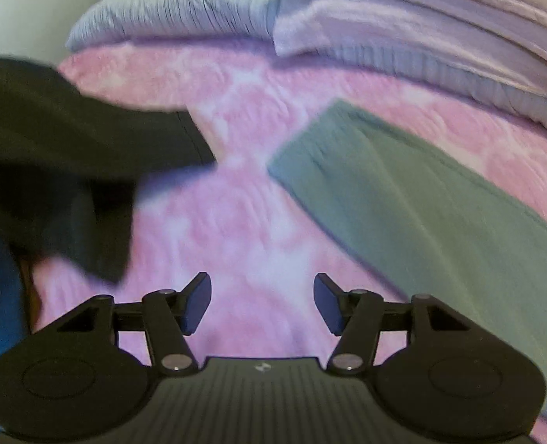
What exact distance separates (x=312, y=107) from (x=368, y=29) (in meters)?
0.17

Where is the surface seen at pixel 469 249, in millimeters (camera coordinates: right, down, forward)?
(201, 30, 252)

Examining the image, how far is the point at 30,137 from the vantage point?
20.4cm

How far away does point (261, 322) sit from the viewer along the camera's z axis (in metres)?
0.23

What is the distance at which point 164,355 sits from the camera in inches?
2.54

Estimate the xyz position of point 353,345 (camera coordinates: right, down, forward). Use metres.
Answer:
(0.021, 0.032, 0.071)

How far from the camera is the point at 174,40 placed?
55.9 centimetres

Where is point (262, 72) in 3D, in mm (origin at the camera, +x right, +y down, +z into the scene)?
(-17, -244, 436)

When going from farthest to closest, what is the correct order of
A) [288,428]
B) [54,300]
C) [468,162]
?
1. [468,162]
2. [54,300]
3. [288,428]

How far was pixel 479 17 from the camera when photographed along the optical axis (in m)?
0.25

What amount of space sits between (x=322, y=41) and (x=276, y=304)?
403mm

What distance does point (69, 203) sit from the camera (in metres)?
0.24

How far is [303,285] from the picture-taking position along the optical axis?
0.24 meters

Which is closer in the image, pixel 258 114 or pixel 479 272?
pixel 479 272

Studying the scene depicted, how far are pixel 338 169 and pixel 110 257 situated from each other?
0.831 ft

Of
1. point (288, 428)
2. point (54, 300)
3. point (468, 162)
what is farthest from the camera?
point (468, 162)

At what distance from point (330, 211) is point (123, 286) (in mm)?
213

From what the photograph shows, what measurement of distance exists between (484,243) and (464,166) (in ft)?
0.36

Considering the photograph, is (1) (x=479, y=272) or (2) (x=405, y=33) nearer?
(1) (x=479, y=272)

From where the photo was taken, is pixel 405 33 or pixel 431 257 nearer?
pixel 431 257

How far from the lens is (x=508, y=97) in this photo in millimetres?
318

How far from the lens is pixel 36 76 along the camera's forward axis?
24.2cm

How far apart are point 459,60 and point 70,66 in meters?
0.85
